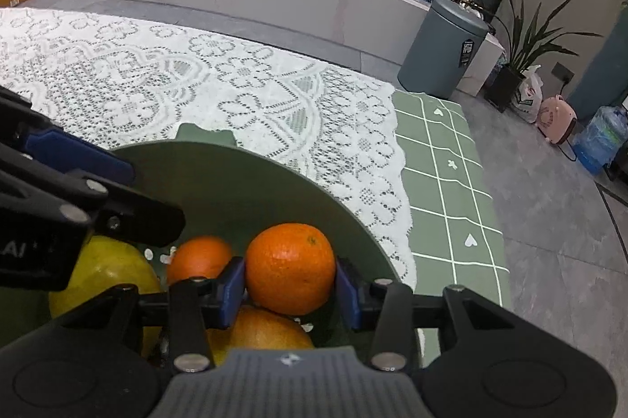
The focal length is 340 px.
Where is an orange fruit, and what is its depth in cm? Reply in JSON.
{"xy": [290, 261], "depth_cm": 13.4}
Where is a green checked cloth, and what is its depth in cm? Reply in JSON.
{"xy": [456, 237], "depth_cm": 27.9}
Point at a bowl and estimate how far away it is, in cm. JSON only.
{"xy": [232, 193], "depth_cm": 17.8}
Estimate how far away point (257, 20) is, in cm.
137.8
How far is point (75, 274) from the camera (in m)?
0.129
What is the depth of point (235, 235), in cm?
19.0
